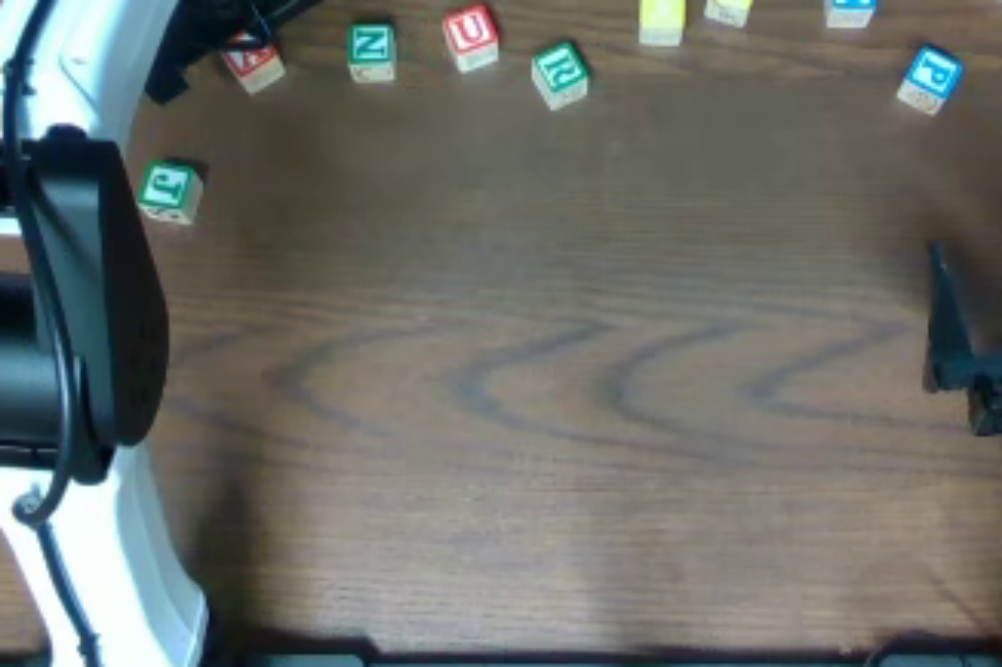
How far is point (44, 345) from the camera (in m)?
0.490
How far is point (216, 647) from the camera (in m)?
0.722
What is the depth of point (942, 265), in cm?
74.9
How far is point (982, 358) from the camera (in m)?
0.704
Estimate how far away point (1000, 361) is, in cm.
70.2
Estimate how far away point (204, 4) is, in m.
0.761
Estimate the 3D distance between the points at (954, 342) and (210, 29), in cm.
43.7
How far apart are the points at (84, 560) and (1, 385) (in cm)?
11.7
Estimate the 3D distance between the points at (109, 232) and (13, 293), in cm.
5.8
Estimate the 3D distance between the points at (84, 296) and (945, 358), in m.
0.426
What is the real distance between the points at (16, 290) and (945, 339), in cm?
44.5
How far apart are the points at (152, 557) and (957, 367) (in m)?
0.398
